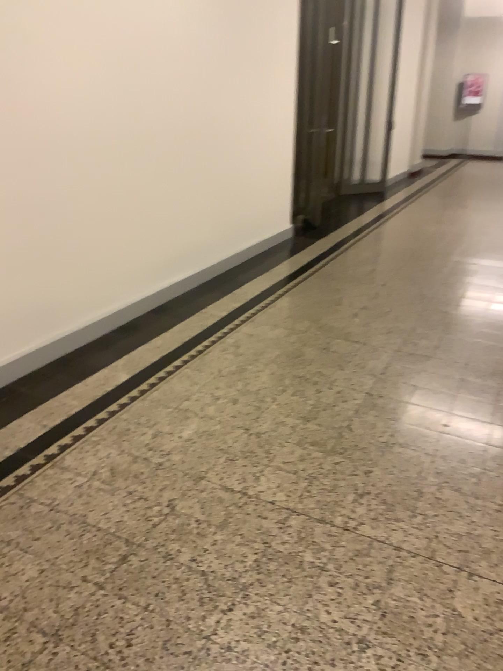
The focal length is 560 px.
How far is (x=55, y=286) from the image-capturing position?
3.11 meters

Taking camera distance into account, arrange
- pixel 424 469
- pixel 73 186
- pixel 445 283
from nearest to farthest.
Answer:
pixel 424 469 < pixel 73 186 < pixel 445 283

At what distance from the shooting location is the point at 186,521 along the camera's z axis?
2020 mm

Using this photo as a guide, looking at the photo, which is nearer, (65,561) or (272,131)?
(65,561)

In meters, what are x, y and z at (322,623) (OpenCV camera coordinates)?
(0.21, 0.86, 1.63)

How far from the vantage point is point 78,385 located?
9.63ft

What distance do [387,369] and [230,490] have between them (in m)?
1.33

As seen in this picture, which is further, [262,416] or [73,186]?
[73,186]

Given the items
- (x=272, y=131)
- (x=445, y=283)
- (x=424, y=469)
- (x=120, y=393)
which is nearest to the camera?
(x=424, y=469)

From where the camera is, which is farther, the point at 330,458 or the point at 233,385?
the point at 233,385

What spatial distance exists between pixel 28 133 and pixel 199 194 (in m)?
1.58

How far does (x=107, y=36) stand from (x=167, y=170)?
36.0 inches

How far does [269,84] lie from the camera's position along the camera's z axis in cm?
474

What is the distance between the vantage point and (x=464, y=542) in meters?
1.94

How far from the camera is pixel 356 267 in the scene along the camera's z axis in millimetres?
4898

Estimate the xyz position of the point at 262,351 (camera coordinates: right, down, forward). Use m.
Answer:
(0.07, 0.14, 3.35)

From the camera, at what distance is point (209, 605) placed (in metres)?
1.69

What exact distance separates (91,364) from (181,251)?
129 centimetres

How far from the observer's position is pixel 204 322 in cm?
376

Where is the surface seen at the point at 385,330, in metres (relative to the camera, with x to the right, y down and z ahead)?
(0.88, 0.01, 3.64)

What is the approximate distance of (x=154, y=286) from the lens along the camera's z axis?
12.9ft

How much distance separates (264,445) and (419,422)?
76 centimetres

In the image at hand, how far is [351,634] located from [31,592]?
3.20ft
